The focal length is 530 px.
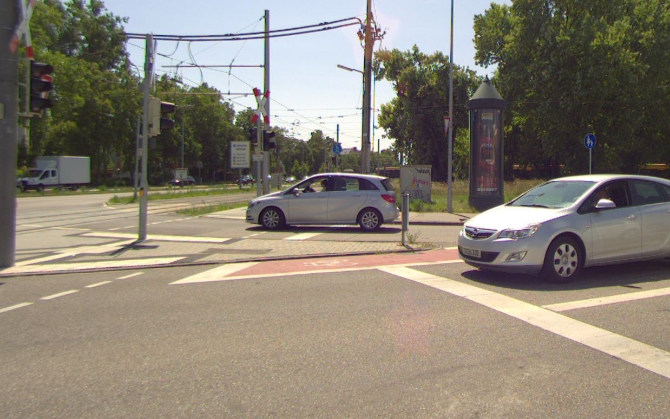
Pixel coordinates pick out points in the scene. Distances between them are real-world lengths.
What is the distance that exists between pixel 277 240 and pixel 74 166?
52305mm

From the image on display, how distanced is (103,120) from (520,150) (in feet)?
171

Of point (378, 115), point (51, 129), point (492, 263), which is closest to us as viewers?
point (492, 263)

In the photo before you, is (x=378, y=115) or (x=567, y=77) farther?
(x=378, y=115)

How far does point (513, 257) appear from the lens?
6.90 metres

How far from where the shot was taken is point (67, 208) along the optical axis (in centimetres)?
2277

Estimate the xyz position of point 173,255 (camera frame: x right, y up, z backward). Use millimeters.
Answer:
(-2762, -741, -9896)

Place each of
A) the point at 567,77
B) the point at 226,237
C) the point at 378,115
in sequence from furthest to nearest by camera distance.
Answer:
the point at 378,115, the point at 567,77, the point at 226,237

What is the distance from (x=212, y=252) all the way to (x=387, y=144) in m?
45.4

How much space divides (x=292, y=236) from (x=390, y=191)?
10.7 feet

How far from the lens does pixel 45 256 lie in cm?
981

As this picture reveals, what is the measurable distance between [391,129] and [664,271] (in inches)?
1821

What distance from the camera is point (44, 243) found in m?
11.7

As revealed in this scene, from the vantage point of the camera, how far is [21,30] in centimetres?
912

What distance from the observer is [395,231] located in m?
13.4

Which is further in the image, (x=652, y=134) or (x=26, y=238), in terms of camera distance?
(x=652, y=134)

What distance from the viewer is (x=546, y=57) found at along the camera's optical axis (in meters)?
36.0

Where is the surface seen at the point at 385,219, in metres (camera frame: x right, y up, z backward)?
(1.40, -0.27, -14.53)

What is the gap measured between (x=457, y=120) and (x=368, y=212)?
35029mm

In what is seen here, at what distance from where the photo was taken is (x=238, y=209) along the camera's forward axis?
21.5m

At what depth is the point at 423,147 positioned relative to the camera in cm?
5060

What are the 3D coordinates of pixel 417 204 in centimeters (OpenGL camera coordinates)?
(332, 18, -2116)

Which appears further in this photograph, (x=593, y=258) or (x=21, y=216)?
(x=21, y=216)
